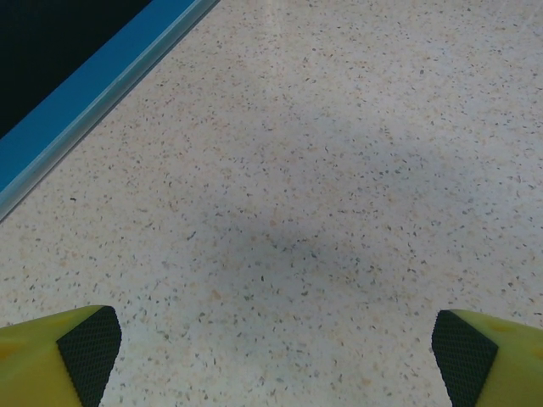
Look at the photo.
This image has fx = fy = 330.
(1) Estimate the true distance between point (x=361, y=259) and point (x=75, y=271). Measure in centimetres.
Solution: 19.2
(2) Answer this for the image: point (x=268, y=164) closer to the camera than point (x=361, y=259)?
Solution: No.
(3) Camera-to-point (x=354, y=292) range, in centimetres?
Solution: 20.8
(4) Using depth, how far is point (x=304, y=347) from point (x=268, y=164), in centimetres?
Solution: 13.2
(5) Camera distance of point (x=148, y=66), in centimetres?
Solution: 31.1
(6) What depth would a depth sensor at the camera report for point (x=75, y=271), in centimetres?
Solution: 22.2
